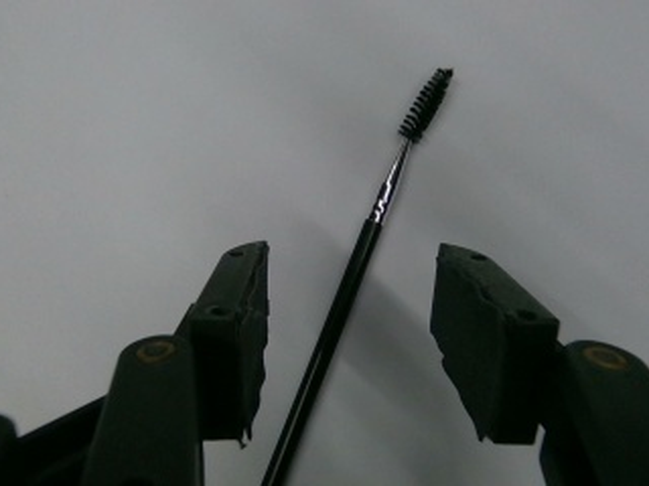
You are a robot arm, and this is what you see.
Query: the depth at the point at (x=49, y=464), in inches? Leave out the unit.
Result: 2.4
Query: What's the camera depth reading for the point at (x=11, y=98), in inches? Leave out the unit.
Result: 6.2
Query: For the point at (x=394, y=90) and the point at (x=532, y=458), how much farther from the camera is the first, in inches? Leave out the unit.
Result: 1.1
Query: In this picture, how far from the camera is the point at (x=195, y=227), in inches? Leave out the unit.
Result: 5.7
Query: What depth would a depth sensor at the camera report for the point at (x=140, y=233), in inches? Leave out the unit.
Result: 5.7
